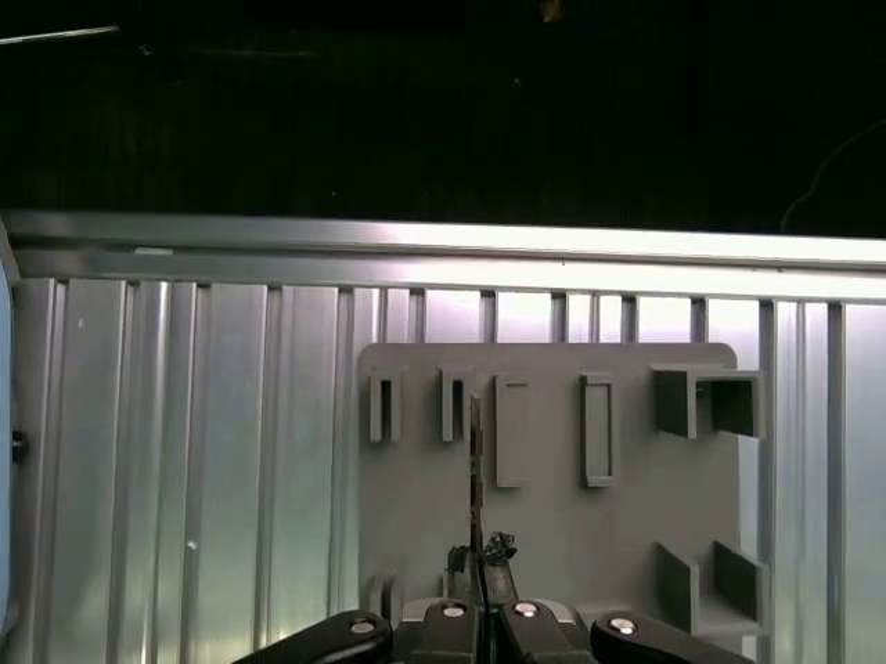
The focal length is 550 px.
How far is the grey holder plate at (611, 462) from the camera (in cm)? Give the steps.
Actual span ≈ 20.6 cm
Edge pixels: (360, 491), (738, 491)
Span in pixels = 738 − 360 = 378 px
Depth = focal length × actual span ÷ span in pixels = 550 × 20.6 ÷ 378 = 30.0 cm
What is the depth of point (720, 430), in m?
0.29
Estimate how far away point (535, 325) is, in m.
0.31
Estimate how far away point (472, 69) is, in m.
1.12
